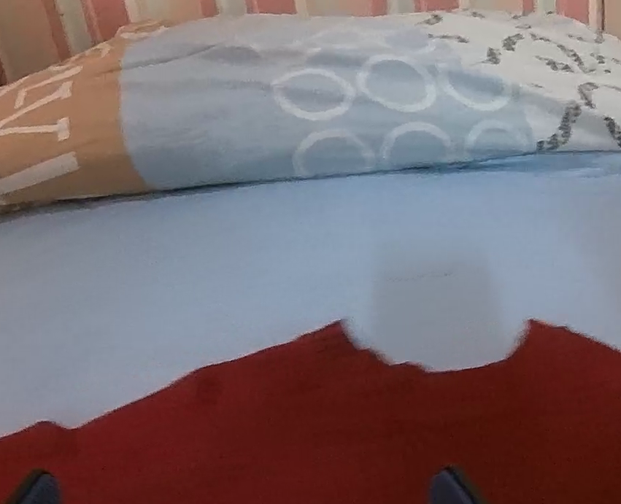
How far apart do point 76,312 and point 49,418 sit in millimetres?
123

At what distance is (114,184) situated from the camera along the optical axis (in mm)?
534

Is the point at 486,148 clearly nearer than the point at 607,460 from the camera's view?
No

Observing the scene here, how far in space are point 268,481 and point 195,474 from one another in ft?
0.136

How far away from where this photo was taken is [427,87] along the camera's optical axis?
50.8cm

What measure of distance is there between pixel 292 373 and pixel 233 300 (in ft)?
0.346

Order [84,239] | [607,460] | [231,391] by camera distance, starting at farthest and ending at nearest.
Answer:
1. [84,239]
2. [231,391]
3. [607,460]

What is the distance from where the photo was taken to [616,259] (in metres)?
0.369

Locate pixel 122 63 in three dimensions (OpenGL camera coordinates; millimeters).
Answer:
(-250, 280, -561)

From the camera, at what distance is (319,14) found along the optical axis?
1.307 meters

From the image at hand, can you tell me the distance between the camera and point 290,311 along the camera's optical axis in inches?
13.33

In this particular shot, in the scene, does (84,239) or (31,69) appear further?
(31,69)

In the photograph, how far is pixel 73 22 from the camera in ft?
4.089

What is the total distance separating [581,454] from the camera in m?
0.203

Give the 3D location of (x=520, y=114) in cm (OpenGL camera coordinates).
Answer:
(26.4, 18.0, -50.4)

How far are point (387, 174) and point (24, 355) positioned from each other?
0.437m

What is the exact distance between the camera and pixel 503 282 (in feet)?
1.151

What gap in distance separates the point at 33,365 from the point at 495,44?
0.756 meters

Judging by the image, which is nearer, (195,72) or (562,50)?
(195,72)

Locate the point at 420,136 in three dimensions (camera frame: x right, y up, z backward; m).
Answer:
(0.131, 0.138, -0.510)

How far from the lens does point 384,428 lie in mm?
235

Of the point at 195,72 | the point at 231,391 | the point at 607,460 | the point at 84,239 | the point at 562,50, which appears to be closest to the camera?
the point at 607,460

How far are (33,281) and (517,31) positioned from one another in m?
0.848
